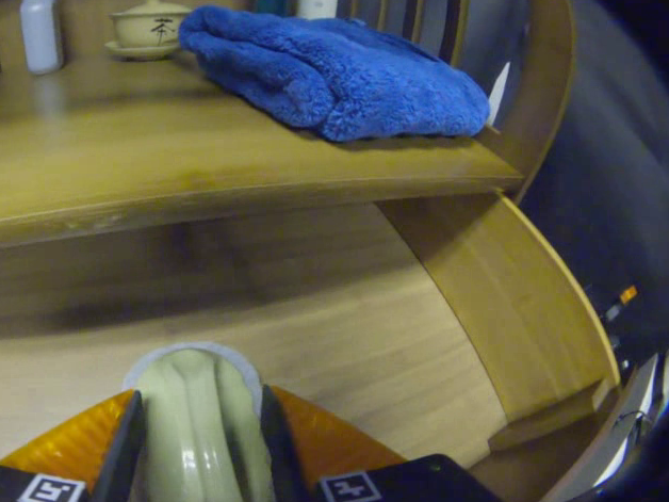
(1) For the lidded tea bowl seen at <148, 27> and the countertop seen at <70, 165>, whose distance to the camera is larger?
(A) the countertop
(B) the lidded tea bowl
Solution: (B) the lidded tea bowl
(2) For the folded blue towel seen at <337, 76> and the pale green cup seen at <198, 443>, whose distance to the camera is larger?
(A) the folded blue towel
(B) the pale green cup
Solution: (A) the folded blue towel
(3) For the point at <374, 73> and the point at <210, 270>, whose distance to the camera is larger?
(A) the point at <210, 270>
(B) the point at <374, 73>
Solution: (A) the point at <210, 270>
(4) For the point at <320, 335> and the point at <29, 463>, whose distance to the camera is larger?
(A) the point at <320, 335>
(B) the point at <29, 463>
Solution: (A) the point at <320, 335>
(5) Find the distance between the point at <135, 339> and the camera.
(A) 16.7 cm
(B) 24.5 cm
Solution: (A) 16.7 cm
